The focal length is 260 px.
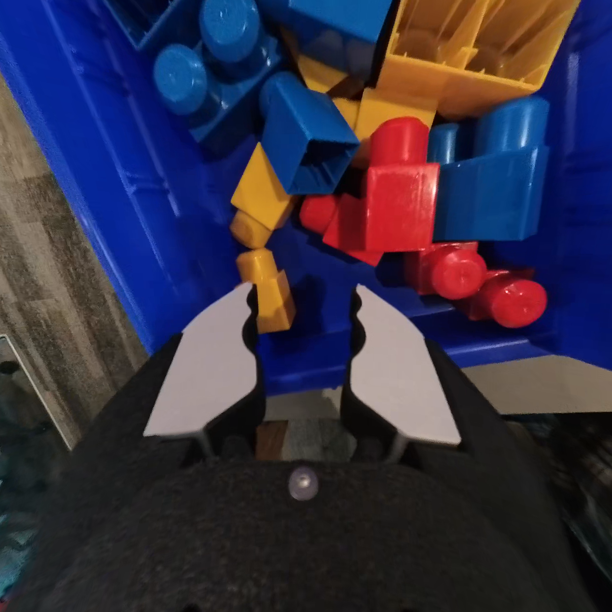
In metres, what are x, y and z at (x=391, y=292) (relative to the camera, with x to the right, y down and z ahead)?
(0.067, -0.010, 0.199)

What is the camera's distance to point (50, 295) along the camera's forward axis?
3.791 feet

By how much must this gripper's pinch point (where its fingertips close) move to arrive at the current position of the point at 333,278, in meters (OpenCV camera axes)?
(0.022, -0.012, 0.056)

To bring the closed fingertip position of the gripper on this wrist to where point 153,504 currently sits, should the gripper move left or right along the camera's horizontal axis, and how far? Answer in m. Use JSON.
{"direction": "left", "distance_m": 0.027}

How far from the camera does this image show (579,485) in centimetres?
32.3

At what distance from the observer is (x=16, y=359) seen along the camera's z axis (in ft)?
4.30

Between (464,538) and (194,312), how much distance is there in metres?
0.14

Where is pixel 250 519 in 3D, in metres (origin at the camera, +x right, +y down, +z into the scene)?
(-0.010, 0.037, 0.045)

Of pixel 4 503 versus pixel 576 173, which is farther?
pixel 4 503

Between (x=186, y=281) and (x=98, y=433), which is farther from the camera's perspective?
(x=186, y=281)

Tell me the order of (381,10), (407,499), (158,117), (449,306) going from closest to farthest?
(407,499)
(381,10)
(158,117)
(449,306)

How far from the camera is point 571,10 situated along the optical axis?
0.09 m

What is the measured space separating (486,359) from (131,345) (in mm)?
1396

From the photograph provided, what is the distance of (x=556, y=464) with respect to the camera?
0.36m

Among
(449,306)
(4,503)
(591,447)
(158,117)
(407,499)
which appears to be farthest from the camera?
(4,503)

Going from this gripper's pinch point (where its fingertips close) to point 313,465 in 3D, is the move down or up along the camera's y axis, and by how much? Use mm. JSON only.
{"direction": "down", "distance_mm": 42}

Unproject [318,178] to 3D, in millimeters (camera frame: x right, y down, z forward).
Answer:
(7, -73, 147)

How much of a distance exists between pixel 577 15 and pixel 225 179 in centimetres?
18.5

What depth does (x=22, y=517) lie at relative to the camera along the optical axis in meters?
1.77

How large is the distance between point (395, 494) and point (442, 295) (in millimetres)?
118

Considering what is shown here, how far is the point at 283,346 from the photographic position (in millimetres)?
216

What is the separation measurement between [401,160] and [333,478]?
12.7cm

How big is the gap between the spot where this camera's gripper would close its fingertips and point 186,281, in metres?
0.07

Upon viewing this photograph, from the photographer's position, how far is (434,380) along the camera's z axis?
7.6 centimetres

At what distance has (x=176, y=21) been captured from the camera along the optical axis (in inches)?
4.44

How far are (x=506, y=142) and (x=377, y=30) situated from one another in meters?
0.07

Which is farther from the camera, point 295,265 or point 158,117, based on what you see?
point 295,265
